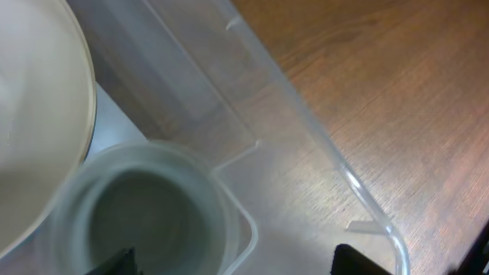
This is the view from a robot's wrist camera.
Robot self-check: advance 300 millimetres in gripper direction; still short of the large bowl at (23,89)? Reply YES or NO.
NO

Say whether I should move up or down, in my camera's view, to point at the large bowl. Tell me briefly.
Up, in the image.

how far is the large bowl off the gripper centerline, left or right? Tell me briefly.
Should be 135 millimetres to the left.

